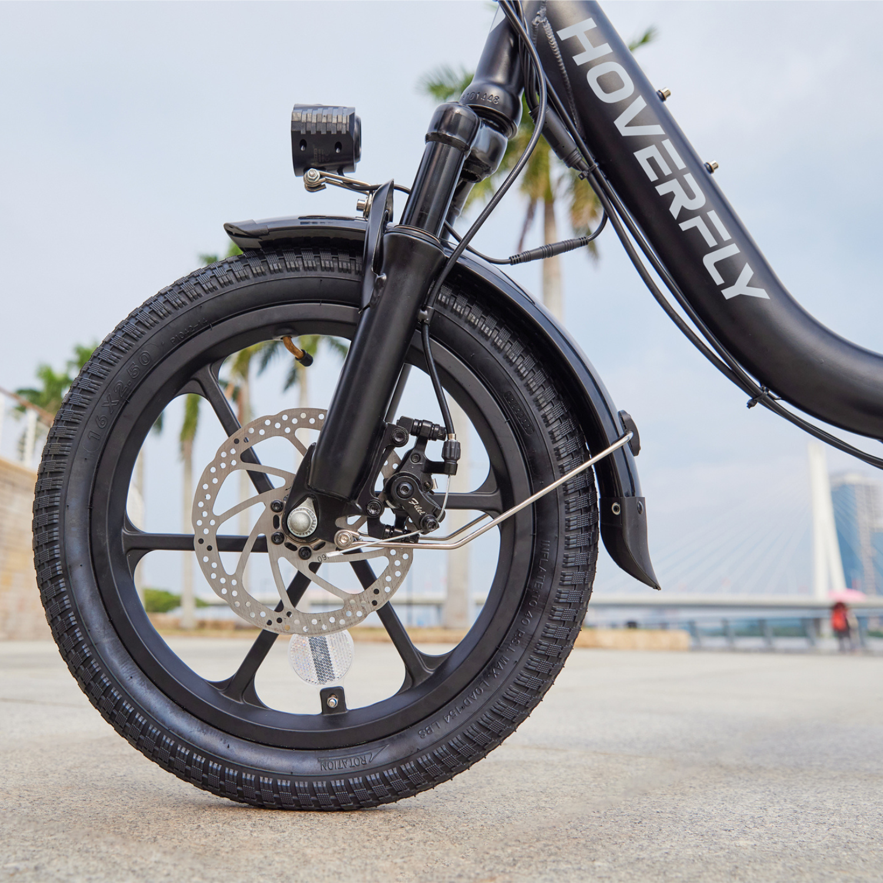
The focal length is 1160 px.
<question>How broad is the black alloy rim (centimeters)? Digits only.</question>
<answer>33.1</answer>
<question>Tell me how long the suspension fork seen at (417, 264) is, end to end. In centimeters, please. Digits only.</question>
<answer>38.2</answer>
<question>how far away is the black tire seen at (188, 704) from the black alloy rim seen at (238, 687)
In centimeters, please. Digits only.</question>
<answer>3.9</answer>
